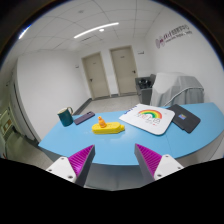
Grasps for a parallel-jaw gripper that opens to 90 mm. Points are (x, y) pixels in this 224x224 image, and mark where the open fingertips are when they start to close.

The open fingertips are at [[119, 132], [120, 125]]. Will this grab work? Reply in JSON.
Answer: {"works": false, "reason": "off_balance"}

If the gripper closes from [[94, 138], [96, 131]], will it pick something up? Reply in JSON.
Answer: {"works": false, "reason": "finger_hits_object"}

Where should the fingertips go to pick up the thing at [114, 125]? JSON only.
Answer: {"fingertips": [[96, 122], [106, 121]]}

